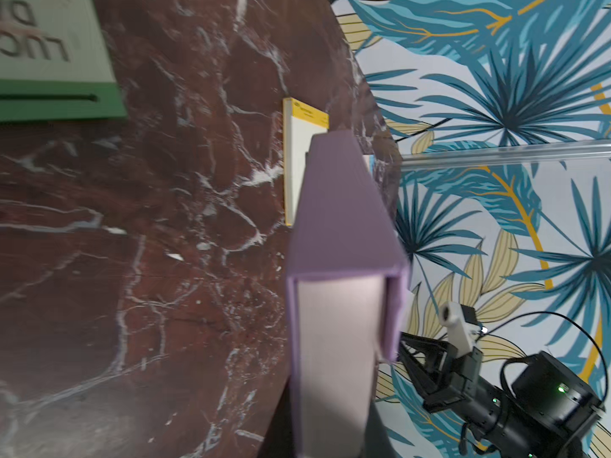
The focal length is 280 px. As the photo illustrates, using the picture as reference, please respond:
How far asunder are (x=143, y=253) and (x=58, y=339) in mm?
67

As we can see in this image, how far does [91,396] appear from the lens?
0.662 feet

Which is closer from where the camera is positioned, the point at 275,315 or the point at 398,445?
the point at 275,315

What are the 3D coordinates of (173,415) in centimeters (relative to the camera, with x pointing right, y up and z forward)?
(-11.2, -14.9, 25.5)

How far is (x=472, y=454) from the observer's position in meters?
0.653

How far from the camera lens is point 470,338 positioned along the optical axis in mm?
393

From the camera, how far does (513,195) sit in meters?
0.734

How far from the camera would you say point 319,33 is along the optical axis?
0.418 m

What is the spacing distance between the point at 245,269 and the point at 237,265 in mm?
13

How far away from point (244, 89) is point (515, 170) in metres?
0.784

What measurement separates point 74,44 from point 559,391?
1.703ft

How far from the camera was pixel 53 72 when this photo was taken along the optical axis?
0.536 feet

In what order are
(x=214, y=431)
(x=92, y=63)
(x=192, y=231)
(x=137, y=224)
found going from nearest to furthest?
1. (x=92, y=63)
2. (x=137, y=224)
3. (x=192, y=231)
4. (x=214, y=431)

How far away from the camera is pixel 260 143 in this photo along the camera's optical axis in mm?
328

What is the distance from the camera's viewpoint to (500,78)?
0.548m

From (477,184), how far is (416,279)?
312mm

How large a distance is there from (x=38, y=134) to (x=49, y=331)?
0.355ft

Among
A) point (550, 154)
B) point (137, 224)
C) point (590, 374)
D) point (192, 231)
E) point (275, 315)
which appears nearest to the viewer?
point (137, 224)

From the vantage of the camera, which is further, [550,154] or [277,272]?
[550,154]

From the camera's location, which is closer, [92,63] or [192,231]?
[92,63]

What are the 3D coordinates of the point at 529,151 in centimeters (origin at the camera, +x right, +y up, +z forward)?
(60.7, 19.6, 72.6)

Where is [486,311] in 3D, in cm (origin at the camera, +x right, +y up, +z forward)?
(46.4, -19.7, 70.1)

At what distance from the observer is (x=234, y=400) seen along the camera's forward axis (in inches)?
12.33
